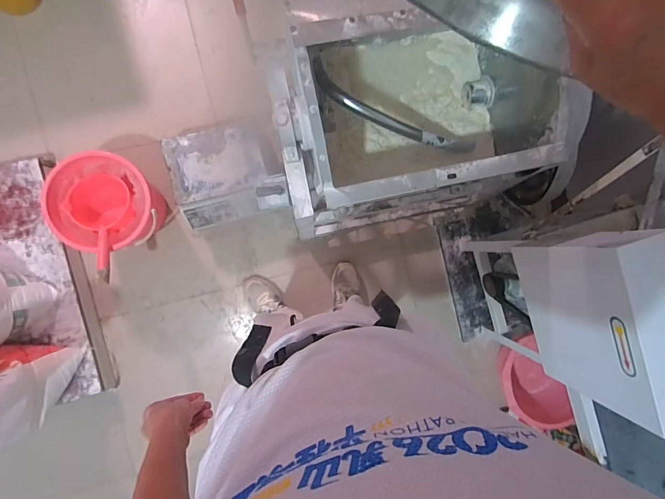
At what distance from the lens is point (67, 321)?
56.96 inches

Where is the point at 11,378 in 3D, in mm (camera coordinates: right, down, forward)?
(-908, 367, 1158)

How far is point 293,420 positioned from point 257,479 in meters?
0.051

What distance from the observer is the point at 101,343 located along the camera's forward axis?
1.507m

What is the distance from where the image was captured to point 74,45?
1587 millimetres

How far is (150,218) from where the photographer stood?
4.254ft

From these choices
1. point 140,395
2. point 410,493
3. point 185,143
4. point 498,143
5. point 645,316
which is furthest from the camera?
point 140,395

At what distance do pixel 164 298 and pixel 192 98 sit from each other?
0.805 m

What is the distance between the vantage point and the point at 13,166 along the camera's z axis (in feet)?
4.661

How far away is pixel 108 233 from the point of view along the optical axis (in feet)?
4.160

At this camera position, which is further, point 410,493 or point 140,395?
point 140,395

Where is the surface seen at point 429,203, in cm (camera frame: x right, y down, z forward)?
(39.9, -18.9, 152.0)

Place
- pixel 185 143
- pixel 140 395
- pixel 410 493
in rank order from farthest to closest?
pixel 140 395
pixel 185 143
pixel 410 493

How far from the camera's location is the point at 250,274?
1577mm

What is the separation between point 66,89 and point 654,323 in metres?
2.004

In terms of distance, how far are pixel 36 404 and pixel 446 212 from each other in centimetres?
162.2

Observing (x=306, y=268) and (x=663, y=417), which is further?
(x=306, y=268)

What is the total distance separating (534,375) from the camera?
1649 millimetres

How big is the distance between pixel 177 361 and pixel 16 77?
49.08 inches

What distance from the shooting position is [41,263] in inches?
56.44

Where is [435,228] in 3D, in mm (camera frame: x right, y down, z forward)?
(460, -93, 1644)

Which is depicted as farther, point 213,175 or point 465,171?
point 213,175

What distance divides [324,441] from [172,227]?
4.556 feet
